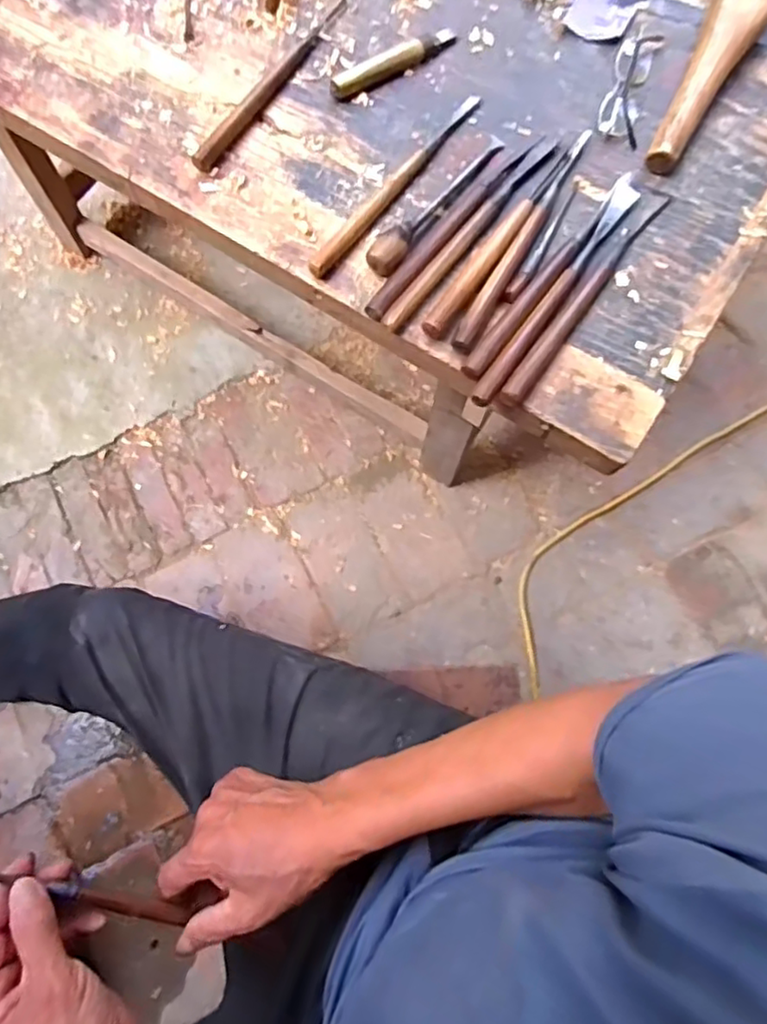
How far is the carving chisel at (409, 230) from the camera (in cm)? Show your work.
Opposite edges: (493, 145), (377, 275)
Real size ≈ 15.6 cm
Size in pixels = sqrt((493 - 377)^2 + (275 - 145)^2) = 174 px
Focal length ≈ 630 px
Depth = focal length * real size / size in pixels = 630 * 15.6 / 174 = 56.5 cm
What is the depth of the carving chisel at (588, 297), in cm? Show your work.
Opposite edges: (662, 199), (508, 406)
Real size ≈ 21.7 cm
Size in pixels = sqrt((662 - 508)^2 + (406 - 199)^2) = 258 px
Depth = focal length * real size / size in pixels = 630 * 21.7 / 258 = 53.0 cm
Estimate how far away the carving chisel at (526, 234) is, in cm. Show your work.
Opposite edges: (590, 130), (457, 349)
Real size ≈ 22.5 cm
Size in pixels = sqrt((590 - 457)^2 + (349 - 130)^2) = 256 px
Depth = focal length * real size / size in pixels = 630 * 22.5 / 256 = 55.4 cm
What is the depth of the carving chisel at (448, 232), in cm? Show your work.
Opposite edges: (365, 311), (540, 145)
Real size ≈ 21.3 cm
Size in pixels = sqrt((540 - 365)^2 + (311 - 145)^2) = 241 px
Depth = focal length * real size / size in pixels = 630 * 21.3 / 241 = 55.7 cm
